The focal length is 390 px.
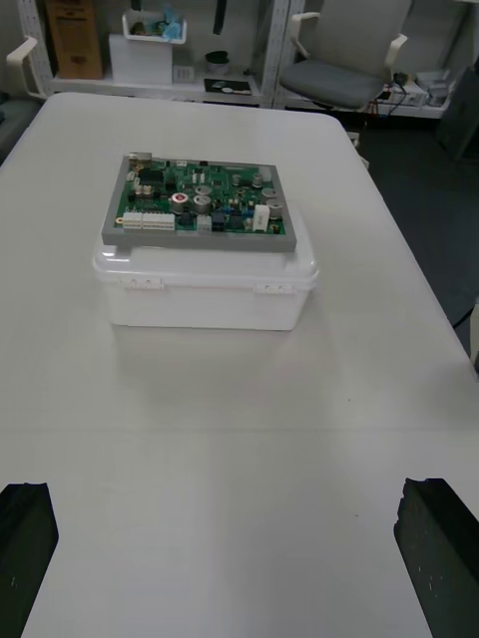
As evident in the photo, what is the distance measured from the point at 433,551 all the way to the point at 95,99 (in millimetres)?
1164

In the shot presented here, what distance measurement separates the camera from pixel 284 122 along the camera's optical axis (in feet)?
3.346

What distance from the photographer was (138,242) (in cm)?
39.7

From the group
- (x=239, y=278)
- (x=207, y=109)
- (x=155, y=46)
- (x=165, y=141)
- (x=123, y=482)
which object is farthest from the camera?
(x=155, y=46)

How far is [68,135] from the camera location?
33.09 inches

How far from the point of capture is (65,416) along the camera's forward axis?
0.414 m

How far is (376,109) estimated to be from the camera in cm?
273.5

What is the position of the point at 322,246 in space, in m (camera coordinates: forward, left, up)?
(0.666, -0.147, 0.121)

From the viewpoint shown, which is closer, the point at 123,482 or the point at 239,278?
the point at 123,482

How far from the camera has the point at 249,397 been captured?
453mm

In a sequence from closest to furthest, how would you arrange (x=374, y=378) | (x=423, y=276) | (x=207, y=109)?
(x=374, y=378) → (x=423, y=276) → (x=207, y=109)

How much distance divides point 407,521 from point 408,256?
0.649 metres

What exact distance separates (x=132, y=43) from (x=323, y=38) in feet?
3.678

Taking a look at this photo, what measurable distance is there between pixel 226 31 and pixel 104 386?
2.882 m

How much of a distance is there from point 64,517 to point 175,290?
0.246 meters

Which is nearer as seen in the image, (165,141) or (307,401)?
(307,401)

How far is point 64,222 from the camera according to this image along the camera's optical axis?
634mm

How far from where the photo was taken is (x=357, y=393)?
0.473 m

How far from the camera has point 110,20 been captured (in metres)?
2.419

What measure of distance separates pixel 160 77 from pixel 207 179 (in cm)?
246.8

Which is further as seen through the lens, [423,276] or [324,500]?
[423,276]

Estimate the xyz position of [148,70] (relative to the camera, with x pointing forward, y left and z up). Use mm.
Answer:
(2430, 551, 1554)

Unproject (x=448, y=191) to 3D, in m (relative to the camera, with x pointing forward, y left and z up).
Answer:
(2.347, -1.284, 0.762)
